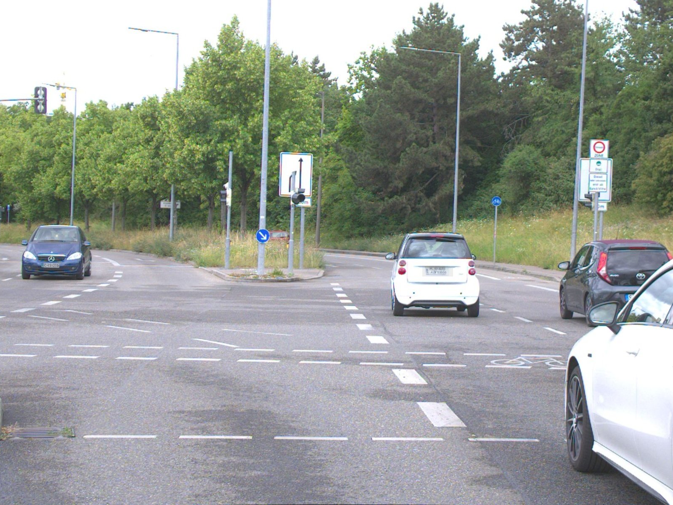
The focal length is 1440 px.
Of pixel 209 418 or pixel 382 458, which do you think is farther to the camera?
pixel 209 418

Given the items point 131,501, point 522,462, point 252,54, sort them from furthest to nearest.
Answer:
point 252,54 > point 522,462 > point 131,501

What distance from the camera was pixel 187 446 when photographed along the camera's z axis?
999 centimetres

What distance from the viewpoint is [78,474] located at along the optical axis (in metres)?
8.83

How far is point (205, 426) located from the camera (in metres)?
10.9

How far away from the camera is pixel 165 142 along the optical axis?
76.9 metres

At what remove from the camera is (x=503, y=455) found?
960 cm

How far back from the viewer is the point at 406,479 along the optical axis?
8.69 metres

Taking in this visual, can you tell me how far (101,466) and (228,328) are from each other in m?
13.1

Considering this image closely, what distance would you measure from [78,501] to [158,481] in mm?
807

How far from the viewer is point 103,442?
10105 millimetres

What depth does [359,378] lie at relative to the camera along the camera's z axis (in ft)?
48.3

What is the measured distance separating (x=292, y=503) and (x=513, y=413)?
4273 mm

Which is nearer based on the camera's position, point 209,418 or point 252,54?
point 209,418

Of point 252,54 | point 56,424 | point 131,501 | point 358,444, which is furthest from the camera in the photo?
point 252,54

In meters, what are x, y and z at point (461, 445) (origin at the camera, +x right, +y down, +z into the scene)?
(0.87, 1.34, 10.10)

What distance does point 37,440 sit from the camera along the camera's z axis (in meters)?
10.2

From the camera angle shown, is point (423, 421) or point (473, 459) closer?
point (473, 459)

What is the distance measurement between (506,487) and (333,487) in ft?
3.35

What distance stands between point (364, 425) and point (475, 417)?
1002 mm

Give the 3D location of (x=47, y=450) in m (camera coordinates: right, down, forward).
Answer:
(-1.97, 1.34, 9.81)

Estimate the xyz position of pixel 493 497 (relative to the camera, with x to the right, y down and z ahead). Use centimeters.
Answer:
(89, 139, 824)

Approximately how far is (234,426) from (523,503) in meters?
3.41
